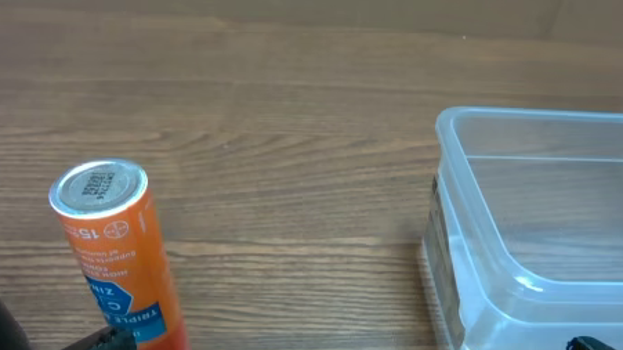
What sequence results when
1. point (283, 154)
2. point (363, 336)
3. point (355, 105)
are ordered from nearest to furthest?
1. point (363, 336)
2. point (283, 154)
3. point (355, 105)

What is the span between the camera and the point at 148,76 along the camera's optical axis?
462mm

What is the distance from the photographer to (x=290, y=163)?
1.210 feet

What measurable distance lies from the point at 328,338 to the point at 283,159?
163 mm

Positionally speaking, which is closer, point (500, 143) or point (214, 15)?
point (500, 143)

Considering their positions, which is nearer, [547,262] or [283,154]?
[547,262]

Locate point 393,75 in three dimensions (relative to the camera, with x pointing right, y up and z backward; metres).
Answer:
(0.091, 0.110, -0.497)

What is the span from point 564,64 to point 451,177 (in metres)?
0.438

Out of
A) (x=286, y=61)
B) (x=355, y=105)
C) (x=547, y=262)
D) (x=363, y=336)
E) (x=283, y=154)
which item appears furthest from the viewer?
(x=286, y=61)

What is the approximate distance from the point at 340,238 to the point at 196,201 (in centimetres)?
10.8

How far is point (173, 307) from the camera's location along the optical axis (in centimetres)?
17.6

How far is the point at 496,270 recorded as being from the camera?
0.174 m

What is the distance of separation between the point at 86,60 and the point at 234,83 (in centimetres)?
15.4

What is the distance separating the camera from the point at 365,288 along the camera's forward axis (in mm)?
278

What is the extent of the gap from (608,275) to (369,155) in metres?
0.201

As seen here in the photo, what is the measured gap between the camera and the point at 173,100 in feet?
1.415

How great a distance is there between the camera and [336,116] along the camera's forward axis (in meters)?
0.426

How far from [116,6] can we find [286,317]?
480mm

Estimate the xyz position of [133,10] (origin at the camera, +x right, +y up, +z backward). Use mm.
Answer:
(-217, 201, -577)

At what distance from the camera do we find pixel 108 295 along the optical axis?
0.155m

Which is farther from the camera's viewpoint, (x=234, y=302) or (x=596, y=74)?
(x=596, y=74)

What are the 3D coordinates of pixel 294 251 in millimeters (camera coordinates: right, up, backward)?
(-10, -51, -299)

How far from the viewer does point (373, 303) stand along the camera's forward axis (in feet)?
0.885
